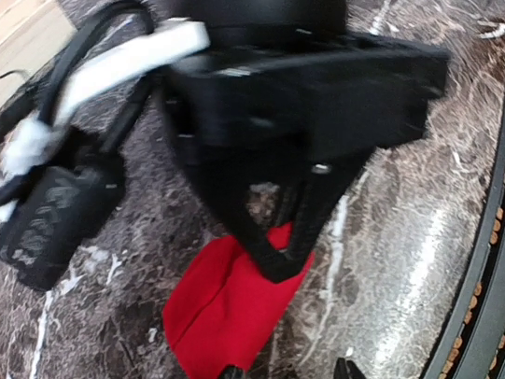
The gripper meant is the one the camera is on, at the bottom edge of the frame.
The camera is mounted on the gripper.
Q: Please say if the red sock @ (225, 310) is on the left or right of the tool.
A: left
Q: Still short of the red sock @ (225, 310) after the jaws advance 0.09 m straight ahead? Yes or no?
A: no
